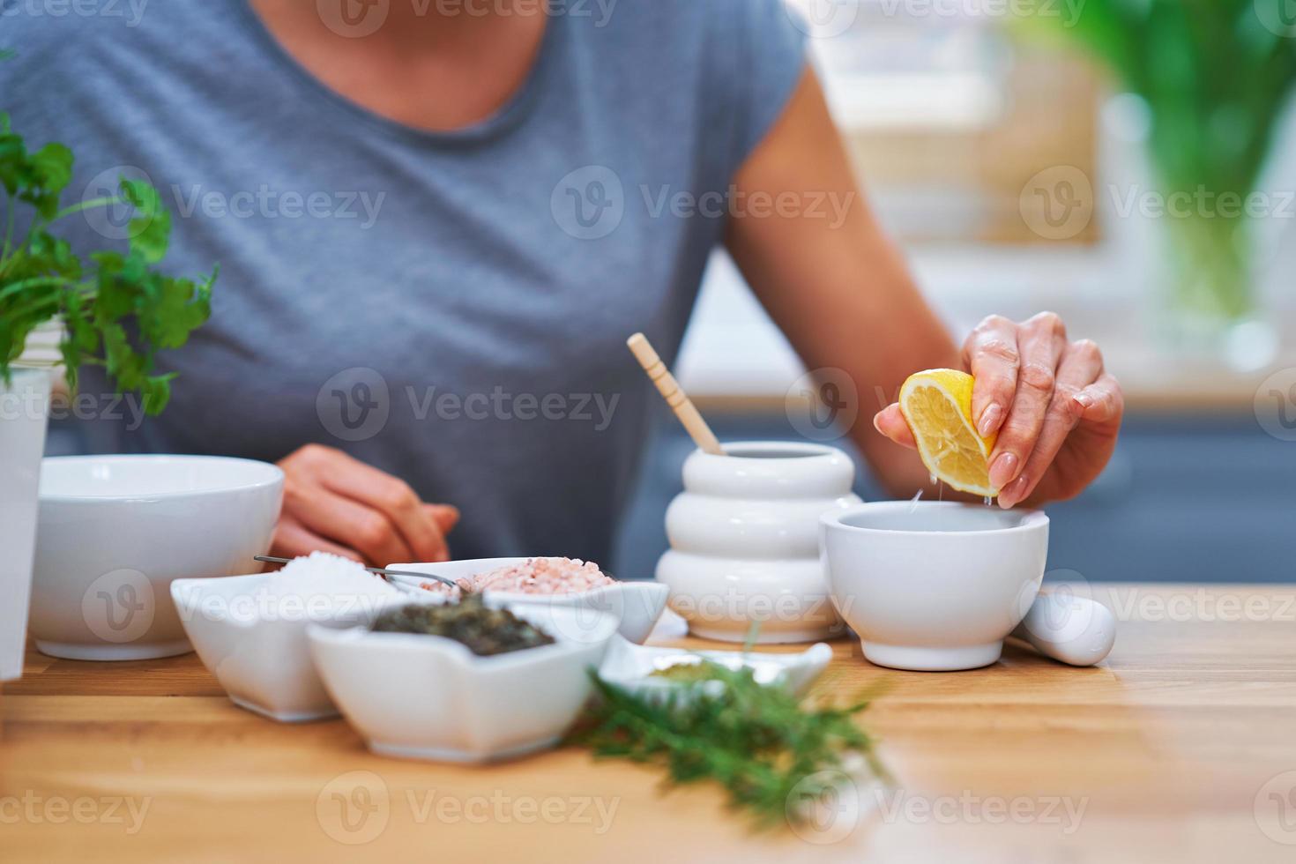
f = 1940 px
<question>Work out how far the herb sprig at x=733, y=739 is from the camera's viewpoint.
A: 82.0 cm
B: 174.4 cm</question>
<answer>A</answer>
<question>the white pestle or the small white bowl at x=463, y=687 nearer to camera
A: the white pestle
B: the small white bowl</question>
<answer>B</answer>
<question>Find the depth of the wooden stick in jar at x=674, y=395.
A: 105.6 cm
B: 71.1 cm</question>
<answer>A</answer>
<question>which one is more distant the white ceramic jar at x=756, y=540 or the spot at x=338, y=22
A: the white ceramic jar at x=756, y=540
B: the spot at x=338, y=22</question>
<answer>B</answer>
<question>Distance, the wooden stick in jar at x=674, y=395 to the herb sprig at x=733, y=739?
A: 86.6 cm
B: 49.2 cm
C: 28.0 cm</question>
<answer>C</answer>
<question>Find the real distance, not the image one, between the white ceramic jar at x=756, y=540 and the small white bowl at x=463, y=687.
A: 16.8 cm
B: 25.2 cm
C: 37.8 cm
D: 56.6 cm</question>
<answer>B</answer>
